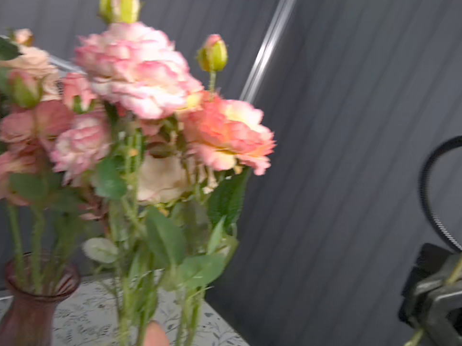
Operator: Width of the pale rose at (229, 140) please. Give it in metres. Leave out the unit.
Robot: 0.053
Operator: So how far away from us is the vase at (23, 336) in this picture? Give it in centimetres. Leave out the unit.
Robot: 43.9
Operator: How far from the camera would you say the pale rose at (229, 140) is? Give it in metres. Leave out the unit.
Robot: 0.240
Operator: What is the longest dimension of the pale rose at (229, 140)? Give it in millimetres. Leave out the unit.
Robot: 77
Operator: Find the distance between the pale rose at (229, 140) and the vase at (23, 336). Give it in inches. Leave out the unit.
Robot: 16.1
